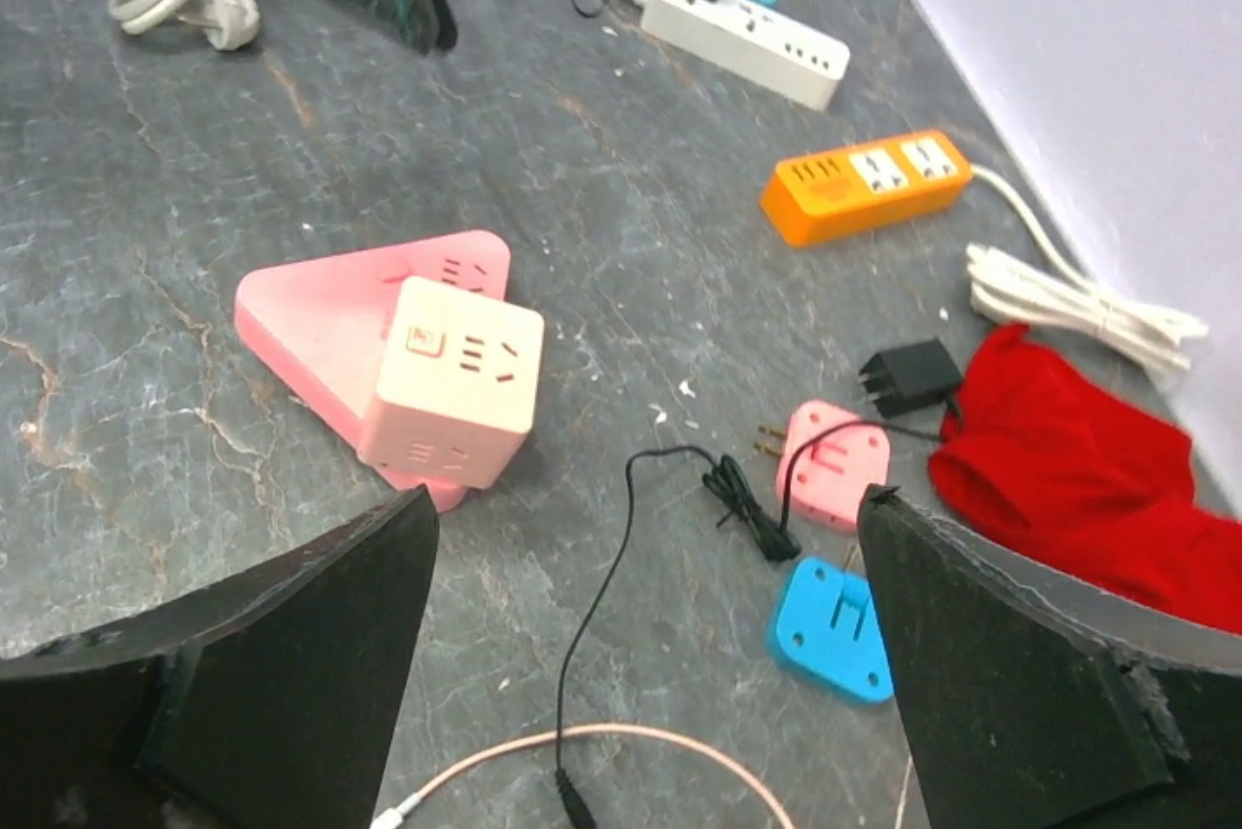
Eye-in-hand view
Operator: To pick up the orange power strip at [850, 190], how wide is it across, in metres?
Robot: I'd say 0.058 metres.
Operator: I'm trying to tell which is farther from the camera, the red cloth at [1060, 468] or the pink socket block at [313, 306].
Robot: The red cloth, I'd say.
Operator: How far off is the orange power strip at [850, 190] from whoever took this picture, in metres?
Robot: Roughly 0.493 metres from the viewpoint.
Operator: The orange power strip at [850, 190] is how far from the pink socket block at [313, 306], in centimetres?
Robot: 33.8 centimetres or so.
